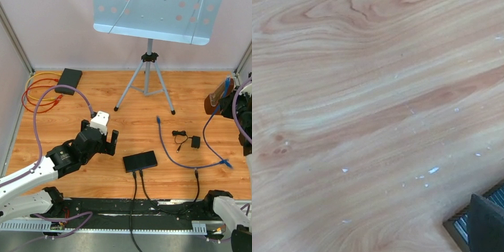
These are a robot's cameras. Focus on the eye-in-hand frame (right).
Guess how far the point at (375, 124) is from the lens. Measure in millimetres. 313 millimetres.
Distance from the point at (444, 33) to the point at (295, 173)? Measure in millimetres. 172 millimetres.
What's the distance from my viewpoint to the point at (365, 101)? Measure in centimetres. 31.7 centimetres.
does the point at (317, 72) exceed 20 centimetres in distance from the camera Yes.
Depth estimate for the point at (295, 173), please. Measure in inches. 11.7 inches.
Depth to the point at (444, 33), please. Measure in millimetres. 338 millimetres.
